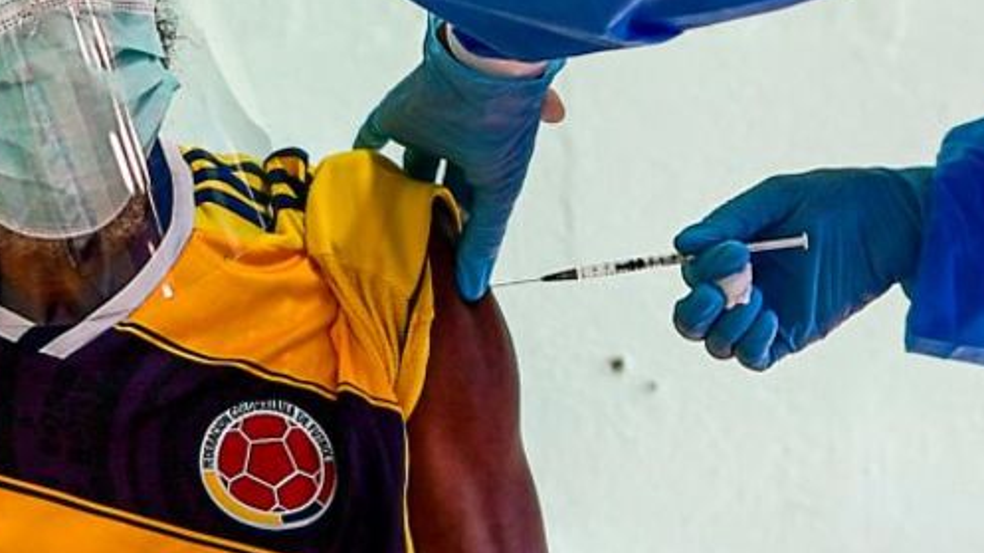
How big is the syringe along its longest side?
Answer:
0.5 feet
